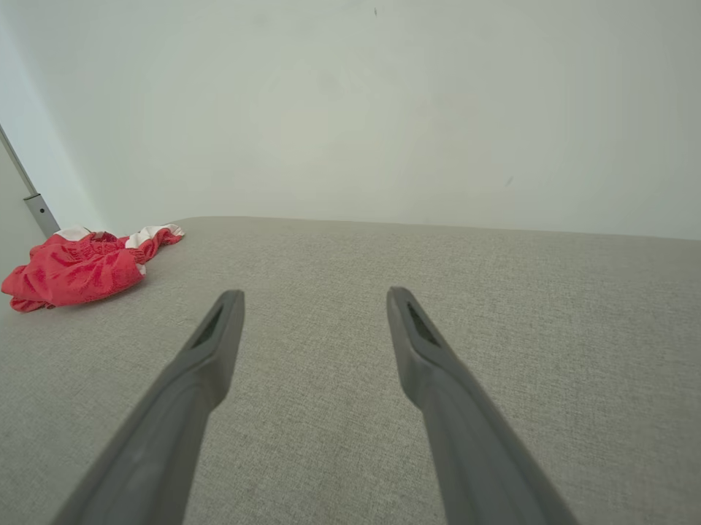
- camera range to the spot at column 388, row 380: 21.4 centimeters
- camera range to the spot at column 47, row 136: 97.9 centimeters
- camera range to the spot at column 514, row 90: 49.1 centimeters
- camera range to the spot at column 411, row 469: 16.8 centimeters
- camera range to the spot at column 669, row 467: 15.2 centimeters
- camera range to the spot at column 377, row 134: 59.3 centimeters
